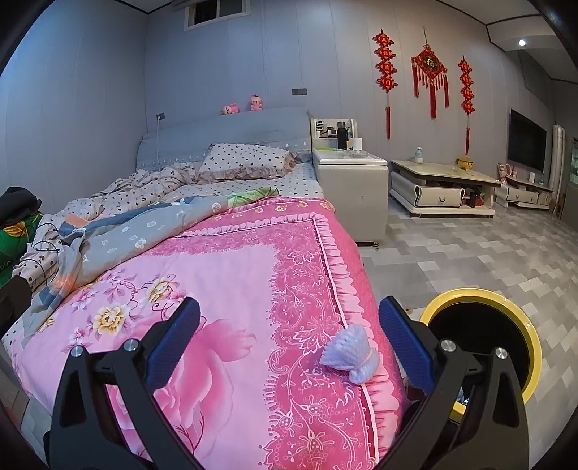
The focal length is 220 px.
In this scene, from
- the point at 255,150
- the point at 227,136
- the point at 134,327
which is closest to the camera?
the point at 134,327

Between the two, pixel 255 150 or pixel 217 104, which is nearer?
pixel 255 150

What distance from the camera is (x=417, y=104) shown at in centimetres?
194.6

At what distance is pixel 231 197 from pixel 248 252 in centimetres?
49.1

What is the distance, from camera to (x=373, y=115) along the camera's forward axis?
2077mm

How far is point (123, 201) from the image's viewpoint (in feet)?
3.90

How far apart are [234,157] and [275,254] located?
55.97 inches

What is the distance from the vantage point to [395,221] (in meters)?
1.84

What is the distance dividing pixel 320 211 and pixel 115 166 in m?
2.25

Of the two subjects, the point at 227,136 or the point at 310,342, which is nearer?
the point at 310,342

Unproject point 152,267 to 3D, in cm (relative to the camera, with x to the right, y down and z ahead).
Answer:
(-40.6, 9.6, 55.9)

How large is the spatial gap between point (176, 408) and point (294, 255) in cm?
42.4

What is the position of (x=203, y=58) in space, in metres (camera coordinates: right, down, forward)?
(-1.004, -2.039, 1.821)

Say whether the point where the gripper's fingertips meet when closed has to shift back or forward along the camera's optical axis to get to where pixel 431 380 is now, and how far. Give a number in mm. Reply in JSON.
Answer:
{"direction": "back", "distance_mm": 75}

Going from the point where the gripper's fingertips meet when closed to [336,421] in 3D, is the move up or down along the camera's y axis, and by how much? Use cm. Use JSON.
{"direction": "down", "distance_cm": 17.9}

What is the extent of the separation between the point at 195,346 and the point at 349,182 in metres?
1.23

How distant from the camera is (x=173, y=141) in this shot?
2027 mm

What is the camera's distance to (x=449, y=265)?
1210mm

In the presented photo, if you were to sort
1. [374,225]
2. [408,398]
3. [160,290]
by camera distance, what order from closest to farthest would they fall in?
1. [408,398]
2. [160,290]
3. [374,225]

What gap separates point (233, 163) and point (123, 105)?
166.1 centimetres

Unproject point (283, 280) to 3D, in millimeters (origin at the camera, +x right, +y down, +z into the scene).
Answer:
(-15, 96, 465)

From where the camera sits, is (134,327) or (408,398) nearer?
(408,398)

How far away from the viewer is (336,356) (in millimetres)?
241

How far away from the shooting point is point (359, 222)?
1.43 metres

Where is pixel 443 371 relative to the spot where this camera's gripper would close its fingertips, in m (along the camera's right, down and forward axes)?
(0.051, 0.010, -0.078)

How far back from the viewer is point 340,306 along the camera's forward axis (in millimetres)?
381

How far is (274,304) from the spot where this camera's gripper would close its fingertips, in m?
0.29
